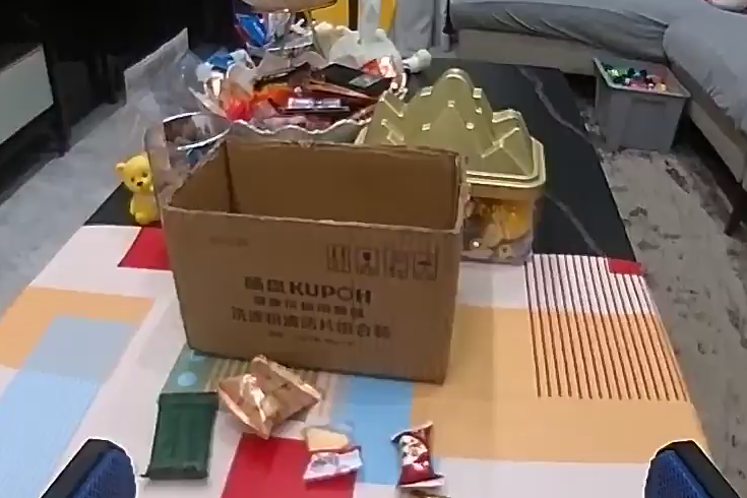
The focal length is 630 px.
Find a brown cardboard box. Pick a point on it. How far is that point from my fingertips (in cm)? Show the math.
Where the fingertips would meet: pixel (395, 431), depth ≈ 12.9 cm
Brown cardboard box: pixel (321, 257), depth ≈ 46.7 cm
Ahead = object depth - fingertip depth = 46.7 - 12.9 = 33.8 cm
Right of the fingertips ≈ -5.3 cm
Down from the fingertips ≈ -3.7 cm
Total distance = √(ahead² + right² + down²) = √(33.8² + (-5.3)² + (-3.7)²) = 34.4 cm
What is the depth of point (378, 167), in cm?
57.9
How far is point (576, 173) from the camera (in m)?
0.865
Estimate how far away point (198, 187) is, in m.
0.537
